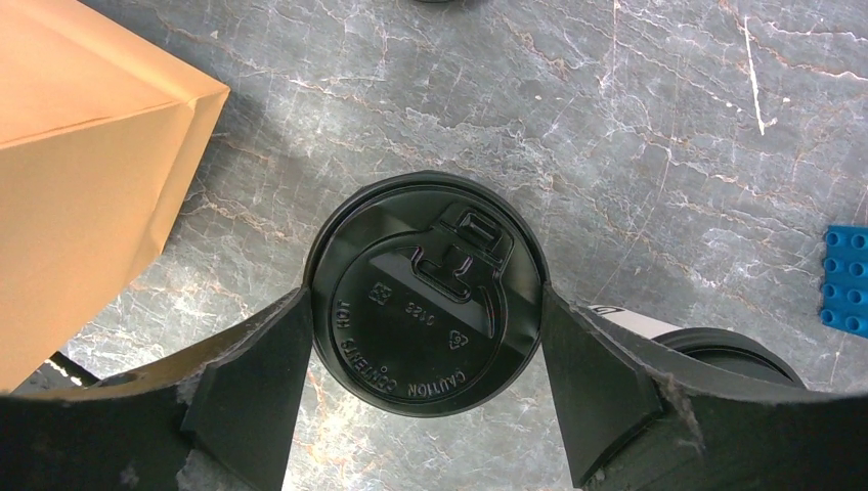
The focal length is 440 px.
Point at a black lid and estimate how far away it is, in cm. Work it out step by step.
Position in the image: (426, 271)
Edge pixels: (409, 174), (447, 413)
Size in pixels = sqrt((447 - 409)^2 + (413 - 174)^2) = 242 px
Physical size: about 8.3 cm
Distance = focal length * physical size / size in pixels = 440 * 8.3 / 242 = 15.1 cm
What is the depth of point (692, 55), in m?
0.259
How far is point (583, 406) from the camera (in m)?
0.105
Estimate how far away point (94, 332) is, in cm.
27.0
